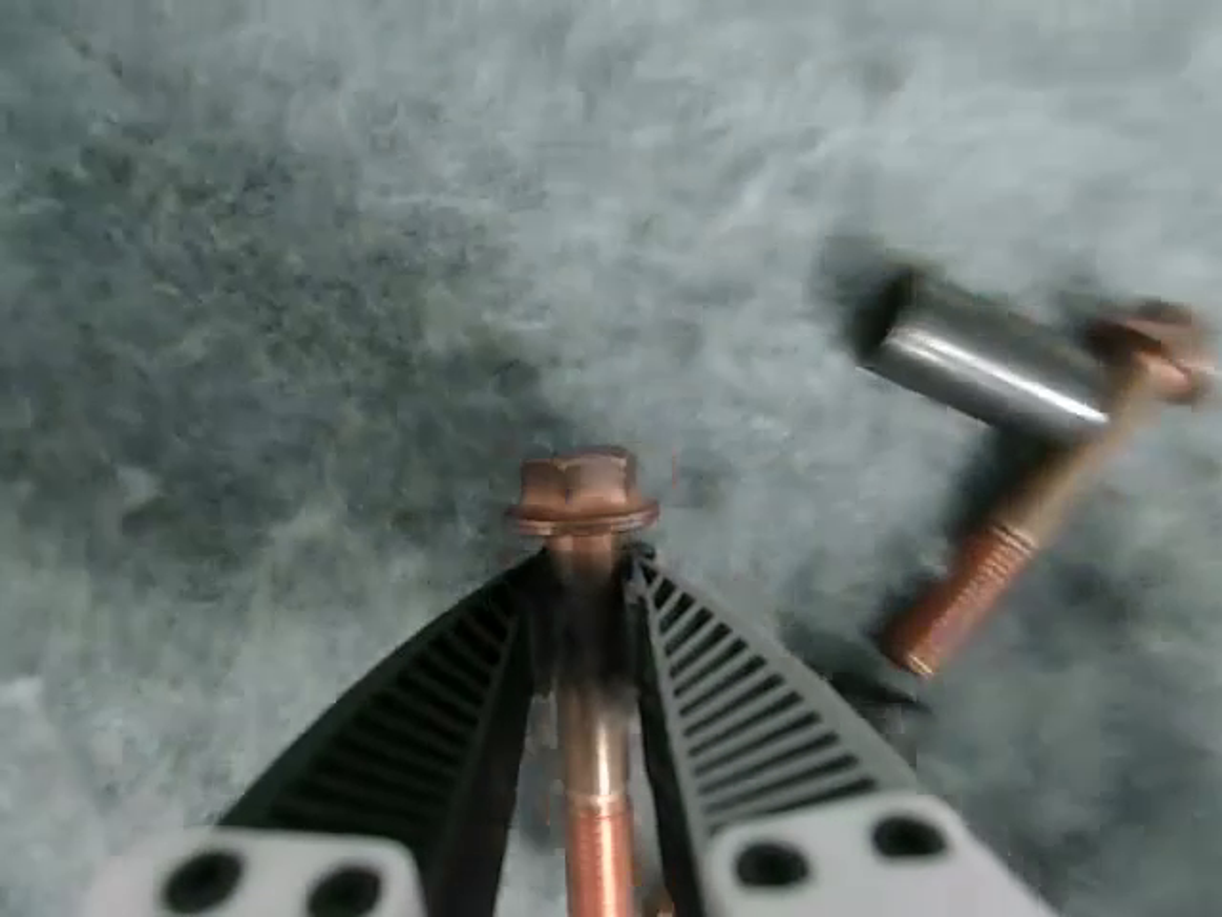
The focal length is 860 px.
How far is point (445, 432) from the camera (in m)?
0.142
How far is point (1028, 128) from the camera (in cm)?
15.9
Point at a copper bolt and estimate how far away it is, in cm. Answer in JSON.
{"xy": [583, 501], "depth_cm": 12.1}
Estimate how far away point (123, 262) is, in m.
0.137
